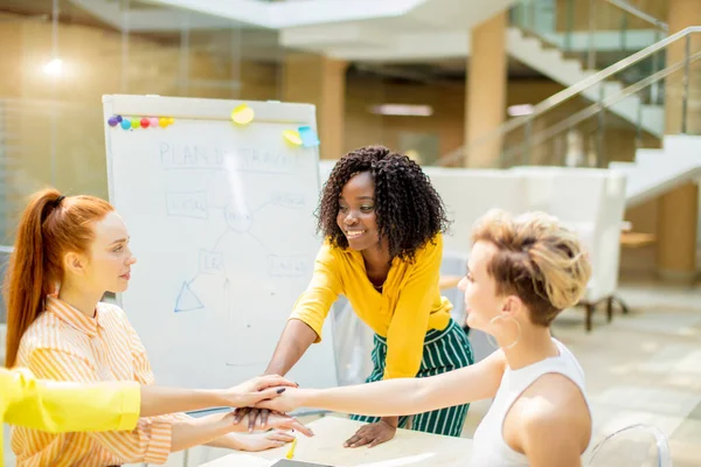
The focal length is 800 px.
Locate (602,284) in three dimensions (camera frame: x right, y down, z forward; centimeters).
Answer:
(200, 40, 639)

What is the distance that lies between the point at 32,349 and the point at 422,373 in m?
1.00

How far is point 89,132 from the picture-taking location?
570 cm

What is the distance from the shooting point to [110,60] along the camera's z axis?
637cm

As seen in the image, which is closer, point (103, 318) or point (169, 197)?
point (103, 318)

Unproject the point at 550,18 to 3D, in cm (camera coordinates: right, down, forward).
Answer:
(218, -234, 875)

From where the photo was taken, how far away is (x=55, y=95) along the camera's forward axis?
5586 mm

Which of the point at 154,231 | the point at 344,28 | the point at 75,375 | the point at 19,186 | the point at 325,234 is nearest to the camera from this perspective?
the point at 75,375

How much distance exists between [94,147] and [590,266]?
16.1 ft

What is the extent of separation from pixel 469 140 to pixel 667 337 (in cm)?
421

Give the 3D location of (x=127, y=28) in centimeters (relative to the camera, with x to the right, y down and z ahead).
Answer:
(-185, -170, 668)

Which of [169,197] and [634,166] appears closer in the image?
[169,197]

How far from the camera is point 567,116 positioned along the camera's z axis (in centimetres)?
787

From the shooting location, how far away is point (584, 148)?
25.0 feet

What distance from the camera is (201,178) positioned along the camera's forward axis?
8.46ft

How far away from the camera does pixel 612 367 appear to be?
5.18 m

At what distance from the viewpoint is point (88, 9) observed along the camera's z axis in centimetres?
614

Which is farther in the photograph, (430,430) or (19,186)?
(19,186)

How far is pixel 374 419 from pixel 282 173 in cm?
107

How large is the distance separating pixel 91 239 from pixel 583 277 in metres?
0.95

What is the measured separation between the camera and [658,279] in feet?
31.0

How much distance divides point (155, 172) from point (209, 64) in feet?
19.0

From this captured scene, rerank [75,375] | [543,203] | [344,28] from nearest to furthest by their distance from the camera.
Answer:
[75,375], [543,203], [344,28]
